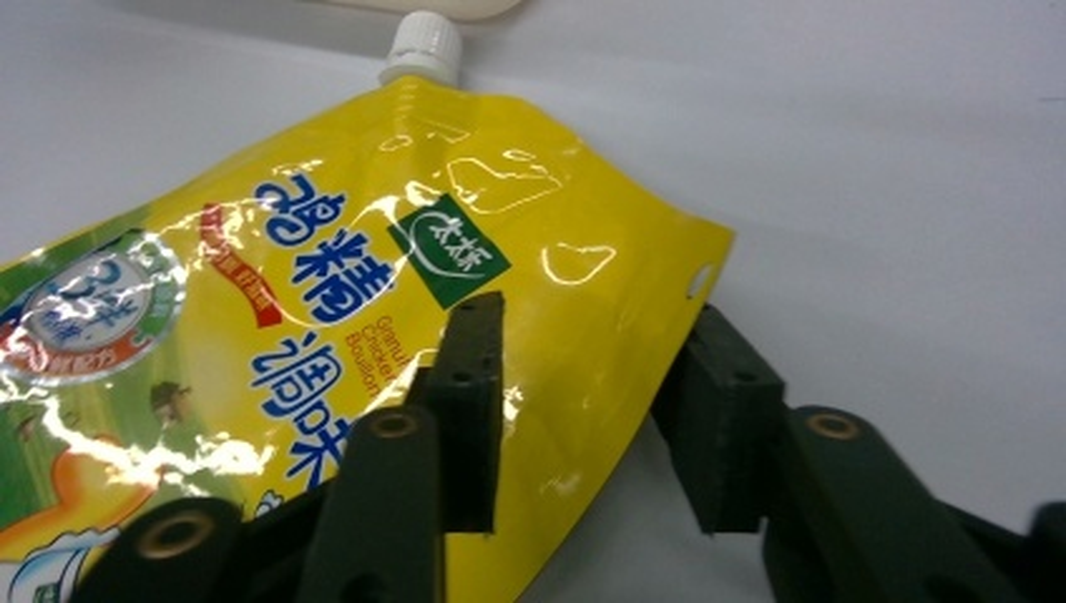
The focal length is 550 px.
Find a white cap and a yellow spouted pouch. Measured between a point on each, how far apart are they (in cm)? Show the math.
White cap: at (428, 43), depth ≈ 14.8 cm
Yellow spouted pouch: at (227, 320), depth ≈ 13.2 cm
Gap in the image plane ≈ 8.8 cm
Depth gap = 14.8 - 13.2 = 1.6 cm
Distance = sqrt(gap in the image plane^2 + depth gap^2) = sqrt(8.8^2 + 1.6^2) = 8.9 cm
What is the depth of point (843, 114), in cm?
14.0
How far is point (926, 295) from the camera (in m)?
0.118
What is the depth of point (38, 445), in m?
0.116
